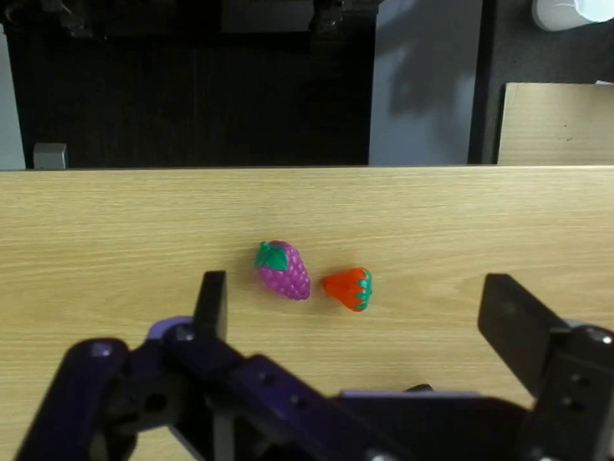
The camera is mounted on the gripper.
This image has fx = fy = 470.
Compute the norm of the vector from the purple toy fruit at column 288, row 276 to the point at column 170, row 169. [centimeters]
15.9 centimeters

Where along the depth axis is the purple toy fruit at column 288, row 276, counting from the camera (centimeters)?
Maybe 46.4 centimeters.

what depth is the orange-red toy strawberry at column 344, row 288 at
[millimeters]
It's 489 millimeters away.

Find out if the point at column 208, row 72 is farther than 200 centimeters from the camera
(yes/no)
No

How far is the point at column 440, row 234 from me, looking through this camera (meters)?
The camera is 0.526 meters from the point at column 440, row 234.

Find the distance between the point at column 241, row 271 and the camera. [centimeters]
Looks like 49.6 centimeters.

